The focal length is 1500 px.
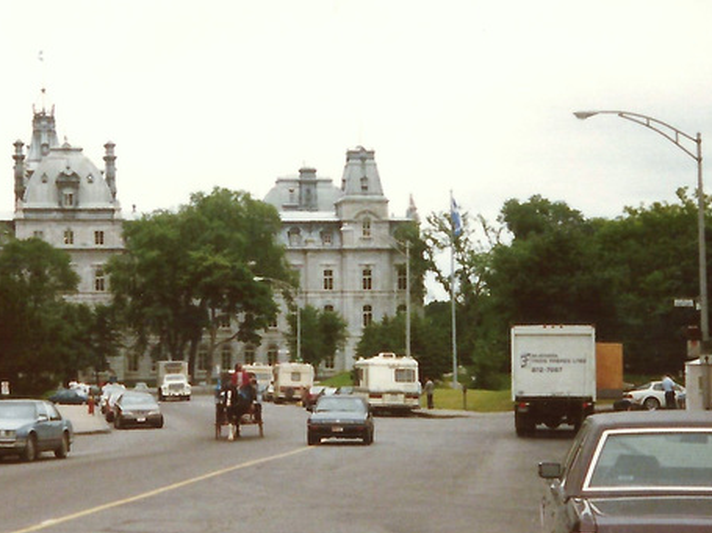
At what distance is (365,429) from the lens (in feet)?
129

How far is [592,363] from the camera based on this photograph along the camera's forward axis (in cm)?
4376

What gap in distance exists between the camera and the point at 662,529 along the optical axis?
788 cm

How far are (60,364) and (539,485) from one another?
5511 centimetres

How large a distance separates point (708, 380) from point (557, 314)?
1469 inches

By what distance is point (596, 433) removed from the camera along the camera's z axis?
9.50 meters

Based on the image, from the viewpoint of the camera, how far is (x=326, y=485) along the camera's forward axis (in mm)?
24070

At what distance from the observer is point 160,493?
21834 millimetres

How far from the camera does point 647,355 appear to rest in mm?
70773

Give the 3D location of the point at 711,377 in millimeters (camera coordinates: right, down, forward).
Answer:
(8017, 2513, 34235)

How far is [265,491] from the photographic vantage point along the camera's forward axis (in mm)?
22447

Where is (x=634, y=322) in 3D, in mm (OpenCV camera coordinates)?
(13104, 2658, 71273)

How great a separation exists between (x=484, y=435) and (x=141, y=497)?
2545 cm

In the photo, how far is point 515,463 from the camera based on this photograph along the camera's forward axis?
1213 inches

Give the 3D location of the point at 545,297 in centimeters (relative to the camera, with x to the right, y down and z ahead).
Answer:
(896, 149, 7158)
